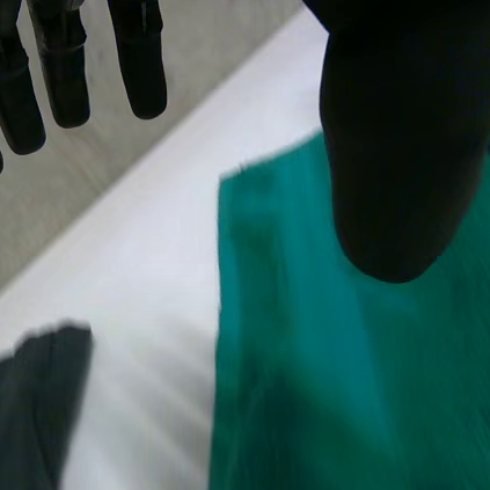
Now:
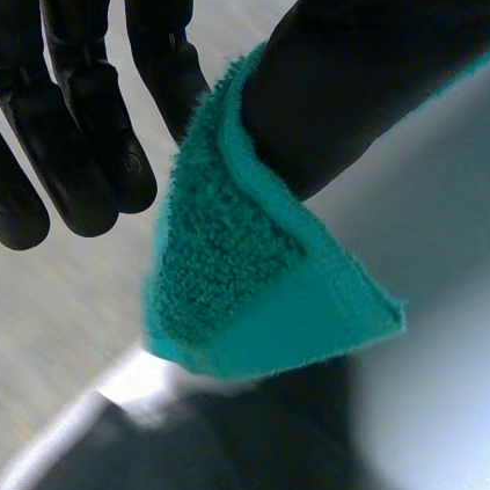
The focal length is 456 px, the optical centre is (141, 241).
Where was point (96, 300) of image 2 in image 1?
out of view
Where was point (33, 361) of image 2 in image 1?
out of view
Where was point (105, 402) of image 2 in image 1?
out of view
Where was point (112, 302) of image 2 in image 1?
out of view
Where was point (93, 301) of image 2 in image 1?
out of view
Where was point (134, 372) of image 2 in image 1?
out of view
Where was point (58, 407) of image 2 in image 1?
out of view
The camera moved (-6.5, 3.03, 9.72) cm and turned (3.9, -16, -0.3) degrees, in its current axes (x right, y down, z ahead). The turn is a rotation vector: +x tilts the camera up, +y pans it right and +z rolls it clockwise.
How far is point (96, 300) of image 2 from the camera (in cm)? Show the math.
In image 1: out of view, so can't triangulate
Depth ≈ 59.8 cm
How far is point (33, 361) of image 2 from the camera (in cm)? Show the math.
In image 1: out of view, so can't triangulate
Depth ≈ 58.8 cm
